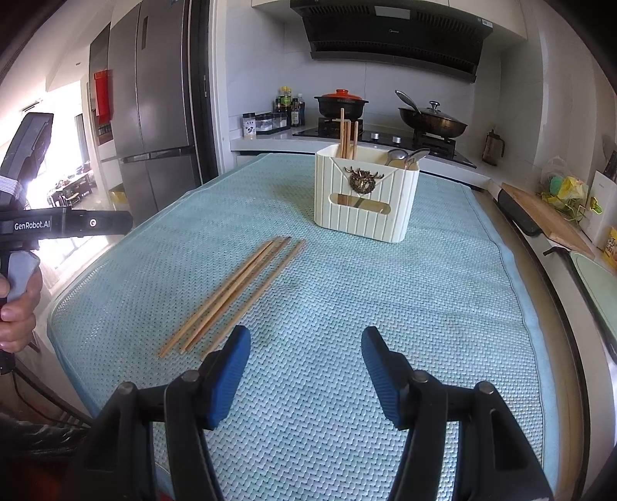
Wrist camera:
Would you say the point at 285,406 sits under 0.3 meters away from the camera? yes
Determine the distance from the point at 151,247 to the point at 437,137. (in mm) approx. 1109 millimeters
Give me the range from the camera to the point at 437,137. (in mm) approx. 809 millimeters
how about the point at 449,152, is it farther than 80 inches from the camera no
